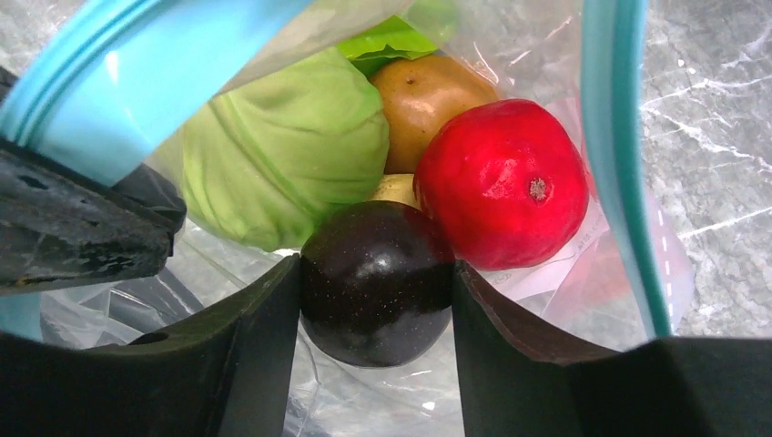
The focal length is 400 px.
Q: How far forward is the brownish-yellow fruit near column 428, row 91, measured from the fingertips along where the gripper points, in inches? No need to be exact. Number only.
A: 3
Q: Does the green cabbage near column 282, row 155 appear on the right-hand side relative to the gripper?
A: No
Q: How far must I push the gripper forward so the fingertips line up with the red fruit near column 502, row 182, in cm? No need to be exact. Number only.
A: 2
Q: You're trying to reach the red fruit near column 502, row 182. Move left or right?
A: right
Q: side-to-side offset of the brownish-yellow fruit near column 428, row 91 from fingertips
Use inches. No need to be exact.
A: right 1
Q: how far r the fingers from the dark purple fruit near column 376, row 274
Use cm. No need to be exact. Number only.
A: 2
